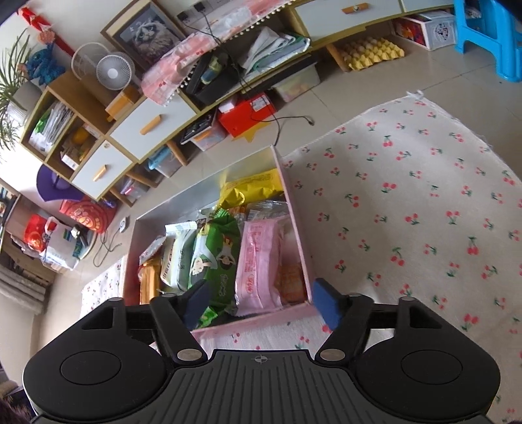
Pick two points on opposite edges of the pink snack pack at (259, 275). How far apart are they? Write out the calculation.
True size ≈ 8.4 cm
Edge pixels: (257, 313), (263, 219)
Size in the image = sqrt((263 - 257)^2 + (313 - 219)^2) = 94 px
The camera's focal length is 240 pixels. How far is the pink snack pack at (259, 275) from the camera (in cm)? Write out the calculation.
Depth = focal length * true size / size in the image = 240 * 8.4 / 94 = 21.4 cm
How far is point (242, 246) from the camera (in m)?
0.219
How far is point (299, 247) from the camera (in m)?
0.199
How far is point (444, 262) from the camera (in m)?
0.165
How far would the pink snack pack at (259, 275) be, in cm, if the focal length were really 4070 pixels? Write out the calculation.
Depth = focal length * true size / size in the image = 4070 * 8.4 / 94 = 363.7 cm
